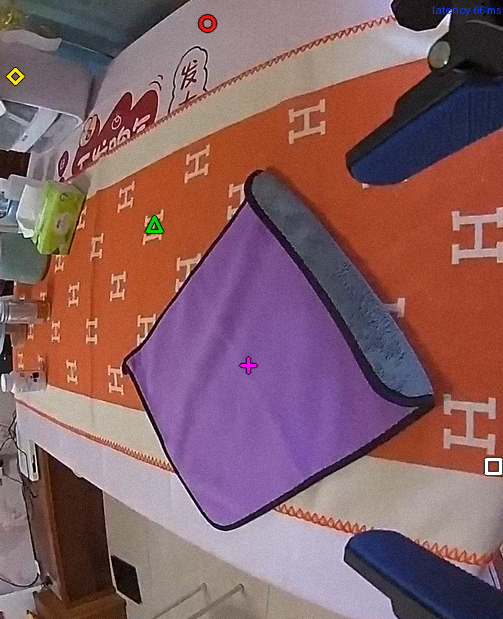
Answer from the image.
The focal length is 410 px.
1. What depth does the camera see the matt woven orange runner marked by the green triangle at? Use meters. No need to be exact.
Approx. 0.57m
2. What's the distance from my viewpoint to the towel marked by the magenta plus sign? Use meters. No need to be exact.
Approx. 0.44m
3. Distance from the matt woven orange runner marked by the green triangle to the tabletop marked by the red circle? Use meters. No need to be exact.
Approx. 0.34m
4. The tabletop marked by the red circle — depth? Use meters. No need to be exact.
Approx. 0.54m
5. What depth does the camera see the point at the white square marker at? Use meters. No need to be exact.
Approx. 0.27m
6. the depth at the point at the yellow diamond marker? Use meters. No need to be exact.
Approx. 0.63m
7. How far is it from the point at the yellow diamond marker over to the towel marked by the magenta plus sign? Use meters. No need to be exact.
Approx. 0.73m
